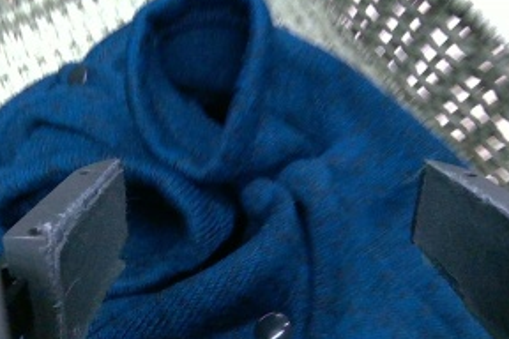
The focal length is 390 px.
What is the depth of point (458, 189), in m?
0.080
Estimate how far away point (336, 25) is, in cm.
21.1
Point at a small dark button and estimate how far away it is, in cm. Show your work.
Position in the image: (274, 329)
Edges: (255, 331), (292, 331)
Size in pixels = 292 - 255 = 37 px
Real size ≈ 1.2 cm
Distance from the camera = focal length × real size / size in pixels = 390 × 1.2 / 37 = 12.6 cm
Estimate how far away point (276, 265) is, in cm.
12.9
